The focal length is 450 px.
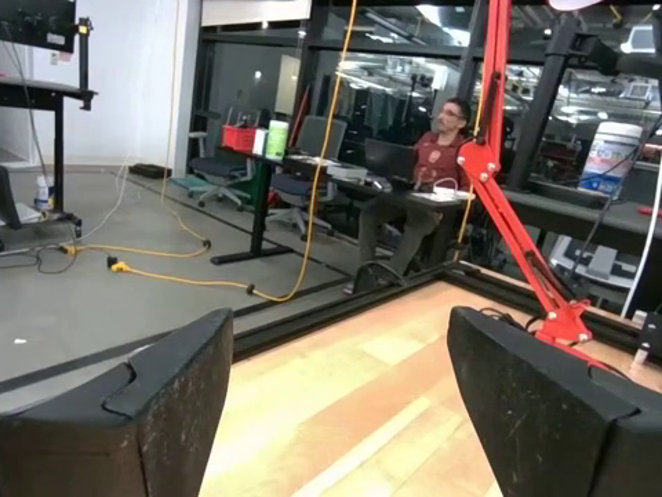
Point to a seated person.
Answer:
(444, 145)

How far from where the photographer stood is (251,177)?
3.57 metres

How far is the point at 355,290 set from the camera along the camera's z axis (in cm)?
73.0

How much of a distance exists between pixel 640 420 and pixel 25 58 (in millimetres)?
3573

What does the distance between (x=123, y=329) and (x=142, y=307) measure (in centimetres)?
23.4

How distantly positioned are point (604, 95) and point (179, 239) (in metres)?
2.91

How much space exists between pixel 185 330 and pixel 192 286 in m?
2.48

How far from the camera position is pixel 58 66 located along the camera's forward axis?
9.542 feet

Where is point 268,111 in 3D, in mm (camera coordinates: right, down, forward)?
(-573, -1234, 3995)

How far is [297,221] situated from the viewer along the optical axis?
12.004 ft

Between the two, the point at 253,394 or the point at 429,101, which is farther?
the point at 429,101

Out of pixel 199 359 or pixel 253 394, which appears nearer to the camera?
pixel 199 359

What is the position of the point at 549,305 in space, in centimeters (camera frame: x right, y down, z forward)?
(25.0, 6.6, 52.8)

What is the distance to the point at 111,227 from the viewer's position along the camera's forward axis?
3.07 metres

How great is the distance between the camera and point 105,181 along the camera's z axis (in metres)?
4.24

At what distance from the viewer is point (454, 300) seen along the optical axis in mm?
729

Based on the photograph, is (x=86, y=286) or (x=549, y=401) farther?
(x=86, y=286)

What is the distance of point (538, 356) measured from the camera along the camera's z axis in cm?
7.9
